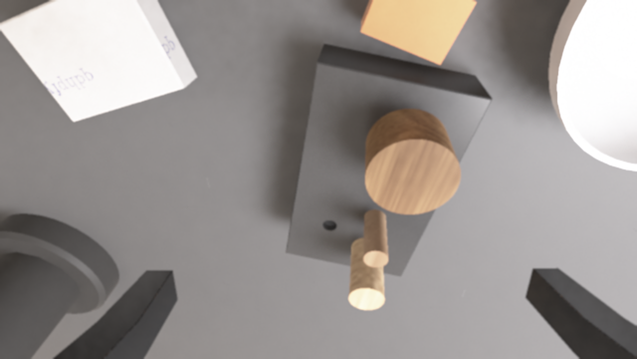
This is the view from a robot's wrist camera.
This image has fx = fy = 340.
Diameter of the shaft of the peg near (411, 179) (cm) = 3.2
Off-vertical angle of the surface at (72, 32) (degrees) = 90
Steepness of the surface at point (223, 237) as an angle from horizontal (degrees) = 0
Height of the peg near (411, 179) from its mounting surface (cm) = 2.3
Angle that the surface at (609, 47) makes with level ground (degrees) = 0
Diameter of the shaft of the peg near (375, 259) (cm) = 1.0
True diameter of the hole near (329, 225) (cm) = 0.7
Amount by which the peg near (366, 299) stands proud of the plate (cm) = 3.0
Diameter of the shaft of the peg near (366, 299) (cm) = 1.6
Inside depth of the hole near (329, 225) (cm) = 0.4
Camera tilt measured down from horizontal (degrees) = 53
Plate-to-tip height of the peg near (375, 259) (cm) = 2.6
